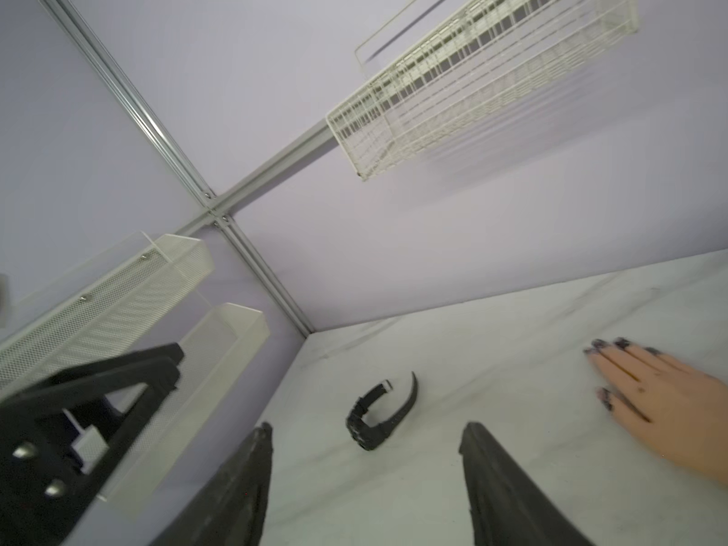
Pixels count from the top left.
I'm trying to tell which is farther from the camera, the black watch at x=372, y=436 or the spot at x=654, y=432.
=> black watch at x=372, y=436
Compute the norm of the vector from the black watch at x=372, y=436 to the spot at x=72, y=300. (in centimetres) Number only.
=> 52.7
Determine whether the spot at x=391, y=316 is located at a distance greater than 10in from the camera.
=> yes
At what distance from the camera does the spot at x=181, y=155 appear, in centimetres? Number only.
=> 67.8
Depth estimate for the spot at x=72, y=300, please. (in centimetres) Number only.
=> 50.3
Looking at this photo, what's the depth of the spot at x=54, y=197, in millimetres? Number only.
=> 519
